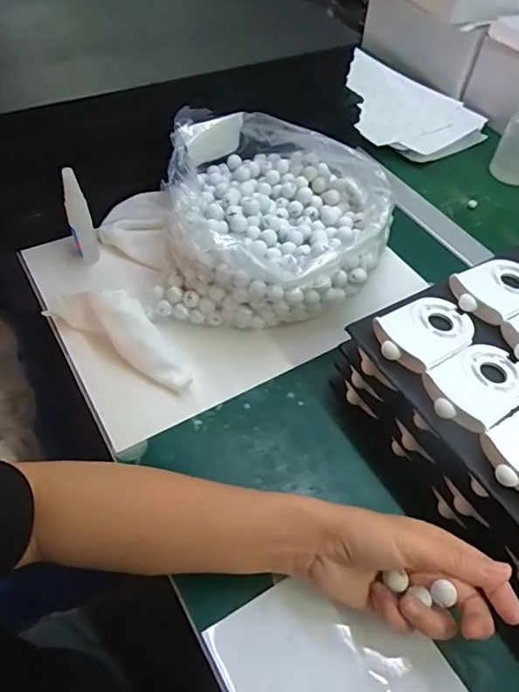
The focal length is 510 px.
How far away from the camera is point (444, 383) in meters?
0.380

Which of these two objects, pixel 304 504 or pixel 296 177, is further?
pixel 296 177

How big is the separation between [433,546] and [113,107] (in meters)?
0.482

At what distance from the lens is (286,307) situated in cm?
48.0

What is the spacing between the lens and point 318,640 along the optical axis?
364 millimetres

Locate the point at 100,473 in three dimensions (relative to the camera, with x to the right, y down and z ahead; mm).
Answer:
(-114, 91, 368)

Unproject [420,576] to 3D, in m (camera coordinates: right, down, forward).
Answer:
(0.110, 0.156, 0.350)

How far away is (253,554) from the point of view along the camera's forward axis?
348mm

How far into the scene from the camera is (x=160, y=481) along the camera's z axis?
0.367 meters

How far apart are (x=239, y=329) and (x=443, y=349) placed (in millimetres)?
199

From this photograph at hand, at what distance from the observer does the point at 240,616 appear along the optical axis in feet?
1.185

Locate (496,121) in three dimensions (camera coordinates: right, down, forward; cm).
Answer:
(35.2, -33.2, 76.3)

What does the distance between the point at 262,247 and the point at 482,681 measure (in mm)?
376

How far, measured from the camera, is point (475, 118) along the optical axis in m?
0.755

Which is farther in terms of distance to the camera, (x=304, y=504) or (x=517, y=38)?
(x=517, y=38)

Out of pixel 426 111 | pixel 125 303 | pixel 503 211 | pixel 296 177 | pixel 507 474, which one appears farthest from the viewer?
pixel 426 111

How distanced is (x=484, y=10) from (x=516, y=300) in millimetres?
530

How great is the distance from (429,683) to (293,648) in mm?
93

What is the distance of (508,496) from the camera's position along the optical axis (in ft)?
1.126

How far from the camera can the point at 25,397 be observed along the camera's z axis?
2.447 feet

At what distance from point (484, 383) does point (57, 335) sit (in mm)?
386

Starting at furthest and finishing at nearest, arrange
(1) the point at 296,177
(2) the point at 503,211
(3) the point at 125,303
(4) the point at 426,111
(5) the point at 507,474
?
1. (4) the point at 426,111
2. (2) the point at 503,211
3. (1) the point at 296,177
4. (3) the point at 125,303
5. (5) the point at 507,474

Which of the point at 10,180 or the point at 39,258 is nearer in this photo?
the point at 10,180
